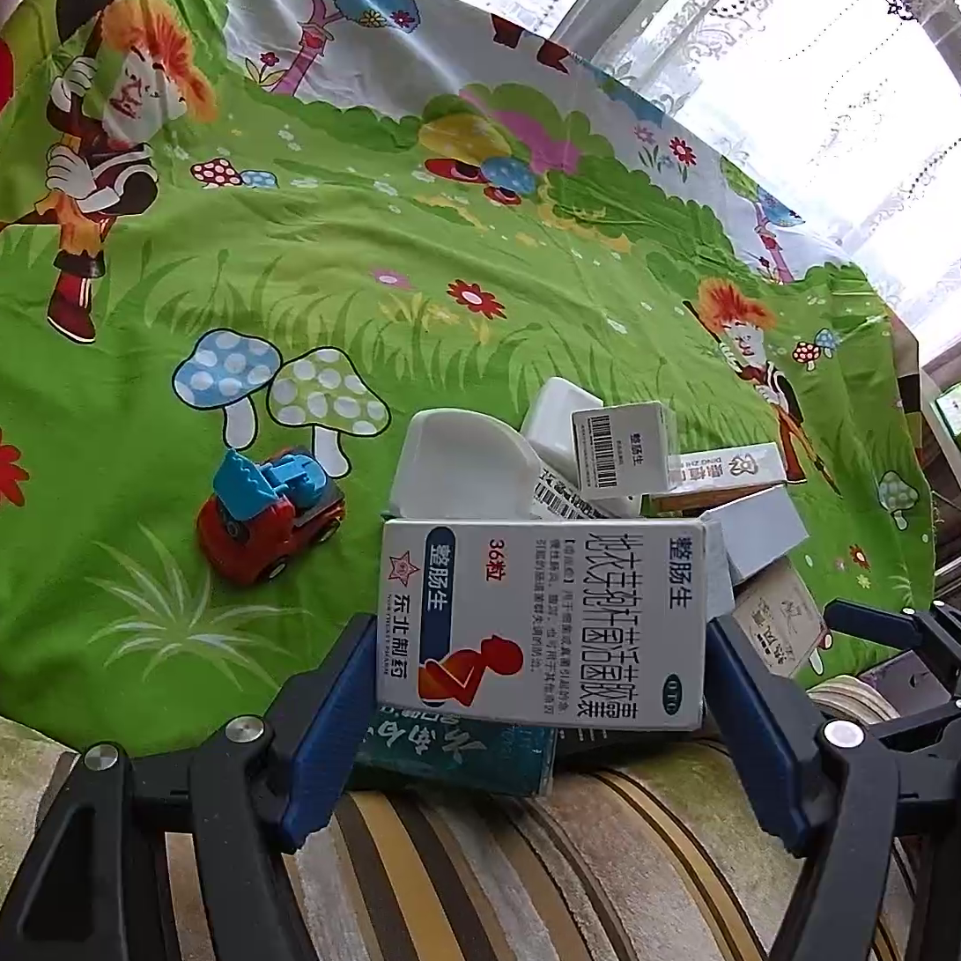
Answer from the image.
Q1. Work out how far the sheet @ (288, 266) is from the camera's viewpoint. (in centimetres)
A1. I'd estimate 25.8 centimeters.

Q2. Tell me the width of the white box @ (543, 623) in the real world. (in centimetres)
A2. Looks like 3.9 centimeters.

Q3. Calculate the distance from the teal box @ (455, 755) to the sheet. (in centimetres)
A3. Just about 25.5 centimeters.

Q4. The teal box @ (455, 755) or the striped towel, which one's closer?
A4. That would be the striped towel.

